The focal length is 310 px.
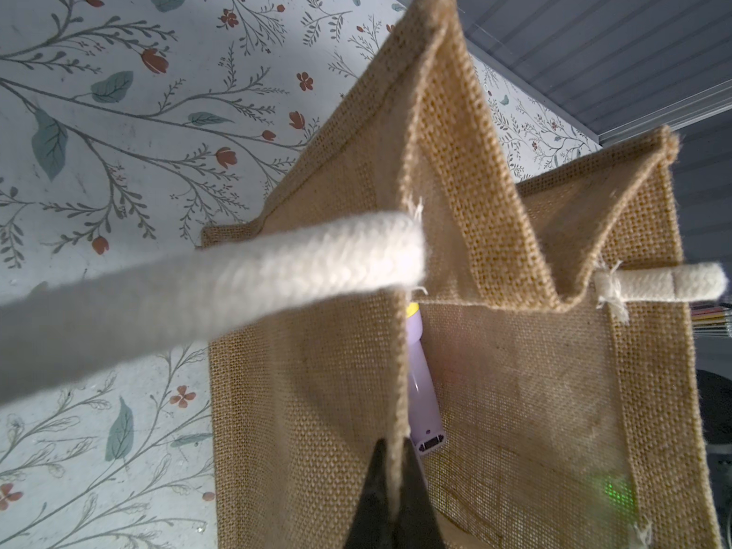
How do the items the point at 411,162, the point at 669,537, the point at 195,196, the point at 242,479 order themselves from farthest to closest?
the point at 195,196, the point at 242,479, the point at 669,537, the point at 411,162

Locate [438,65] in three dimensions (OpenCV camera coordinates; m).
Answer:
(0.017, -0.046, 0.073)

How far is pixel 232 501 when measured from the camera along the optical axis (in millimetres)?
221

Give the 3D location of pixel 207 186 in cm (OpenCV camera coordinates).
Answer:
(-12.1, -6.4, 25.4)

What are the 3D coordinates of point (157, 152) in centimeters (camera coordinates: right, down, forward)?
(-14.9, -8.3, 24.0)

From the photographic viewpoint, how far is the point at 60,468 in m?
0.199

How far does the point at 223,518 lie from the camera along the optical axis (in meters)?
0.224

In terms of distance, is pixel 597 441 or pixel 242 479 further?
pixel 242 479

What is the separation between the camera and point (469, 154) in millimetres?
79

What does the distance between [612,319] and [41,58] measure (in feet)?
1.181

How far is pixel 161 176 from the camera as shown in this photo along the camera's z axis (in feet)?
0.785

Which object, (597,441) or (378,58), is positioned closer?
(378,58)

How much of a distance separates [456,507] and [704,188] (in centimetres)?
73.0

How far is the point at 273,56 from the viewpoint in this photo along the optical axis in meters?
0.292

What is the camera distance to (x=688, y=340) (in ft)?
0.399

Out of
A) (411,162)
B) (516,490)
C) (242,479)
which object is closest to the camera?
(411,162)

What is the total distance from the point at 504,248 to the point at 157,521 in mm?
272

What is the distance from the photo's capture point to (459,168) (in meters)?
0.083

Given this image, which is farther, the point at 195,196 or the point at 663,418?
the point at 195,196

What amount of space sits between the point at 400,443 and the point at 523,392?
0.458ft

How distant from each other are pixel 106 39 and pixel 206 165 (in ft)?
0.309

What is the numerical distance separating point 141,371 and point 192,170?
0.456 feet

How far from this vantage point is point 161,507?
22.0 centimetres
